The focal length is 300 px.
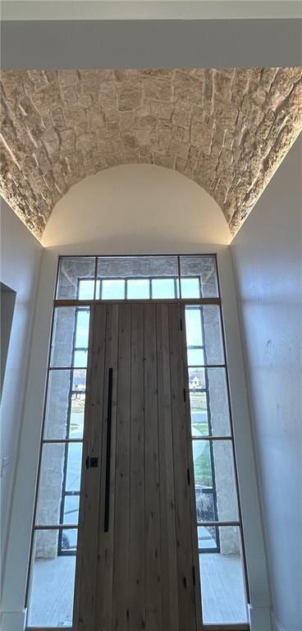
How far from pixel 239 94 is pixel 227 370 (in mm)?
1979

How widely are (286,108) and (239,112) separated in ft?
1.82

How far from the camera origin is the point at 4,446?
2.07 m

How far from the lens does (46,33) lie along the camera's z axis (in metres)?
1.04

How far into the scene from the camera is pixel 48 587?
6.76ft

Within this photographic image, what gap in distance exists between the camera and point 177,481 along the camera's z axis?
2207 millimetres

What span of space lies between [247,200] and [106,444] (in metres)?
2.19

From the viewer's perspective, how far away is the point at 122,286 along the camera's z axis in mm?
2742

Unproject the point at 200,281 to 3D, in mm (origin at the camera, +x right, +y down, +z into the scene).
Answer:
(458, -314, 2760)

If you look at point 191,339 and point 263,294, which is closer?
point 263,294

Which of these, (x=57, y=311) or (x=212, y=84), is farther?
(x=57, y=311)

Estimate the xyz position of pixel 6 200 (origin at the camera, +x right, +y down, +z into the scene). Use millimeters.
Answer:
(-1060, -849, 2201)

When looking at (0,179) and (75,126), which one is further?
(75,126)

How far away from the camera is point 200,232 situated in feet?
9.37

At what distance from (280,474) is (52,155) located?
117 inches

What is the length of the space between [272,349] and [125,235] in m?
1.71

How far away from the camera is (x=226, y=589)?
206 centimetres

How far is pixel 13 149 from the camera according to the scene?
7.20ft

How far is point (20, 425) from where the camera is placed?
7.51ft

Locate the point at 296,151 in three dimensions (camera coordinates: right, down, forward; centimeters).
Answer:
(73, -82, 150)

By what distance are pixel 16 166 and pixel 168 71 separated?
4.24ft
